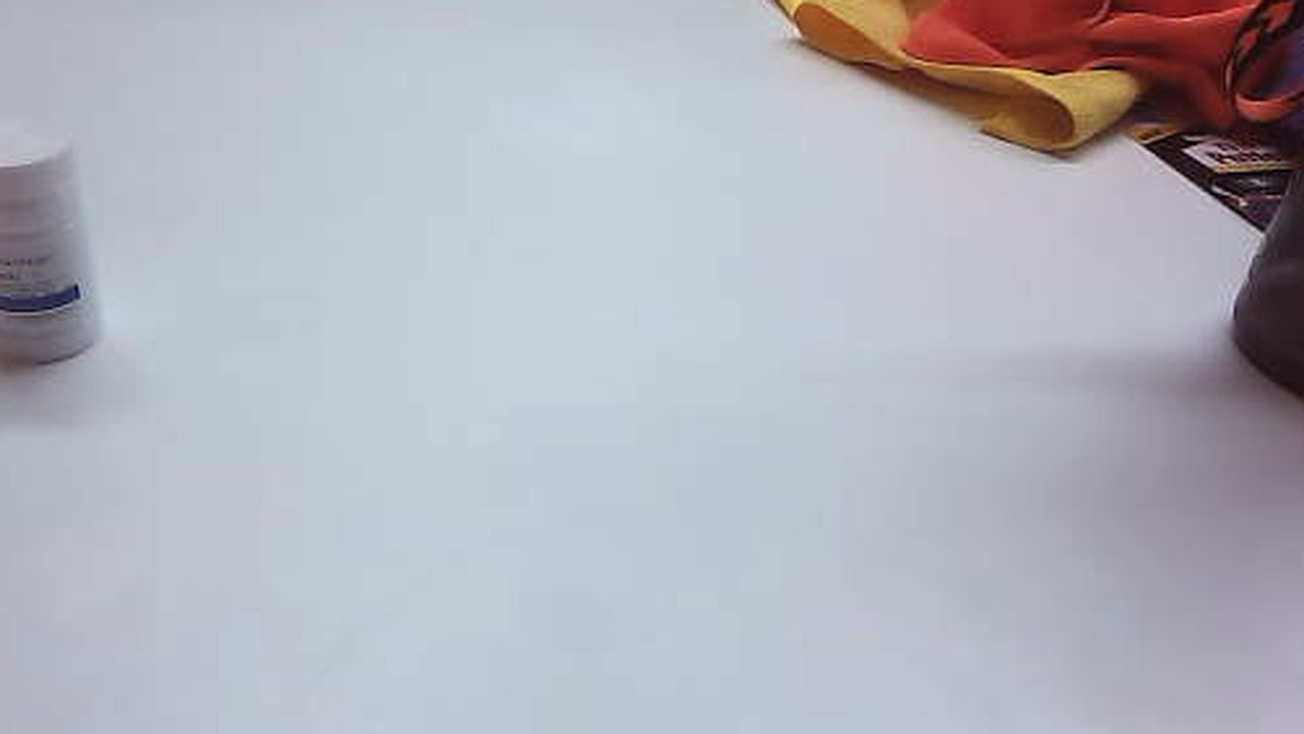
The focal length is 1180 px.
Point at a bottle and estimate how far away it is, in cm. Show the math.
Location: (11, 170)
Edges: (5, 122), (43, 361)
Apparent span = √((43 - 5)² + (361 - 122)²) = 242 px
Real span ≈ 6.9 cm
Depth = focal length × real span / apparent span = 1180 × 6.9 / 242 = 33.6 cm
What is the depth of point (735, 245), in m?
0.44
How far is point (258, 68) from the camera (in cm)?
54.0
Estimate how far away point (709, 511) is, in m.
0.32
